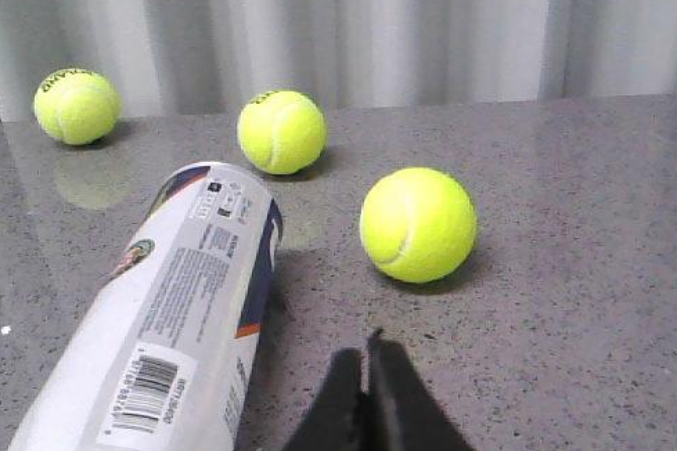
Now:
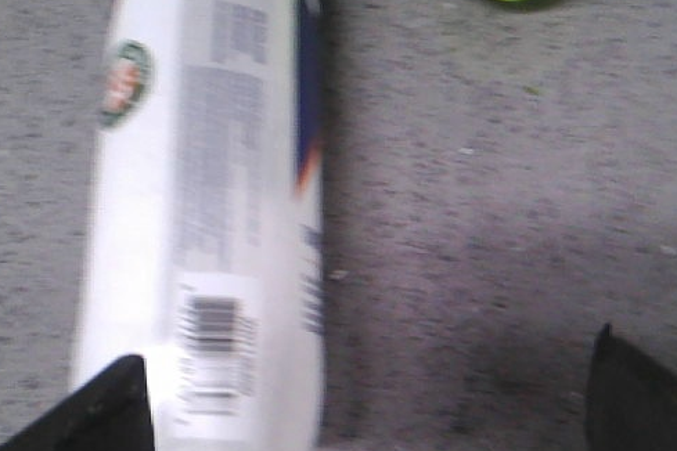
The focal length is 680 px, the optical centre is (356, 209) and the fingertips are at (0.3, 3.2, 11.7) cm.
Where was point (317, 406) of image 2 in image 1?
out of view
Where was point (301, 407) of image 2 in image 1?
out of view
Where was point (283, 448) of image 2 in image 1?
out of view
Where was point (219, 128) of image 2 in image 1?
[190, 276]
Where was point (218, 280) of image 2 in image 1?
[165, 351]
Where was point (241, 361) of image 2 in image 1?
[168, 400]
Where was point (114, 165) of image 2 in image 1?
[107, 294]
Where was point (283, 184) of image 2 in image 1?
[228, 323]
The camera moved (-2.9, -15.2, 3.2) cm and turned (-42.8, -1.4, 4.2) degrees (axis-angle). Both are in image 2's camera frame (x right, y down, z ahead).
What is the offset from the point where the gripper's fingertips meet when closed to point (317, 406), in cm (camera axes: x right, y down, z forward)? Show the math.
In image 1: out of view, so can't triangulate
Estimated depth ≈ 21.6 cm
Right of the camera = (x - centre x) * depth / focal length = (317 - 356) * 21.6 / 680 = -1.2 cm
Down from the camera = (y - centre y) * depth / focal length = (406 - 209) * 21.6 / 680 = 6.3 cm
Offset = (right, down, depth) - fingertips = (-1.2, 6.3, 21.6) - (0.3, 3.2, 11.7) = (-1.5, 3.1, 9.9) cm
Would closing now pinch that exact spot? no
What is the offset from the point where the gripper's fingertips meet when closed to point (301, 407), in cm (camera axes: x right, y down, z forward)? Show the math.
In image 1: out of view, so can't triangulate
Estimated depth ≈ 20.7 cm
Right of the camera = (x - centre x) * depth / focal length = (301 - 356) * 20.7 / 680 = -1.7 cm
Down from the camera = (y - centre y) * depth / focal length = (407 - 209) * 20.7 / 680 = 6.0 cm
Offset = (right, down, depth) - fingertips = (-1.7, 6.0, 20.7) - (0.3, 3.2, 11.7) = (-2.0, 2.8, 9.0) cm
Would closing now pinch that exact spot? no
